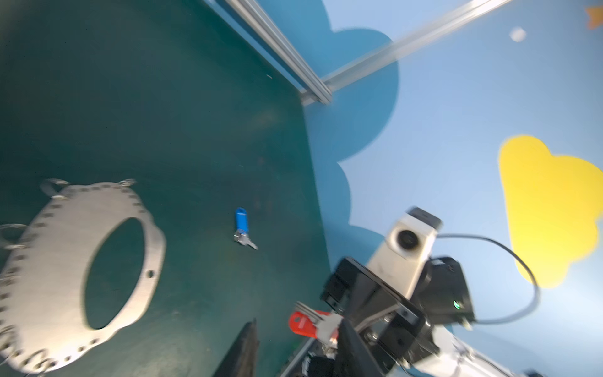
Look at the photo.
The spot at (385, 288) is 255 millimetres above the table.
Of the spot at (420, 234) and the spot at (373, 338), the spot at (373, 338) is lower.
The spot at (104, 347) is 0 millimetres above the table.
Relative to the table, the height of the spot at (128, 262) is 0 millimetres.
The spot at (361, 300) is 236 millimetres above the table.
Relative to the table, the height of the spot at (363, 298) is 238 millimetres.
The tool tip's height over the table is 242 millimetres.
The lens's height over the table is 299 millimetres.
